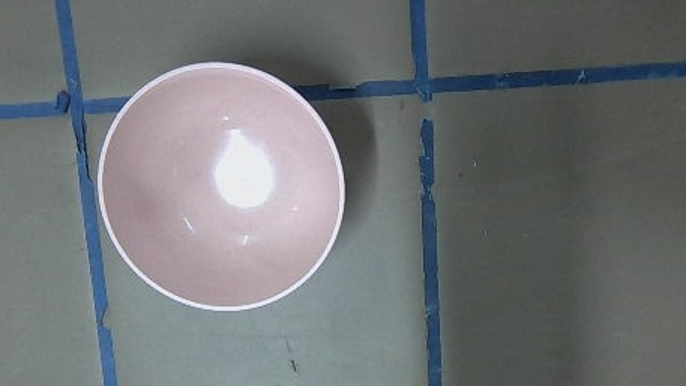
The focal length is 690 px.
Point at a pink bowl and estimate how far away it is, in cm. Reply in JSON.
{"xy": [222, 179], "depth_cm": 47.9}
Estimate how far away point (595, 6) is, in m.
0.45
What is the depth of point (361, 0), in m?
0.46
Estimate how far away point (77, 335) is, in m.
0.51
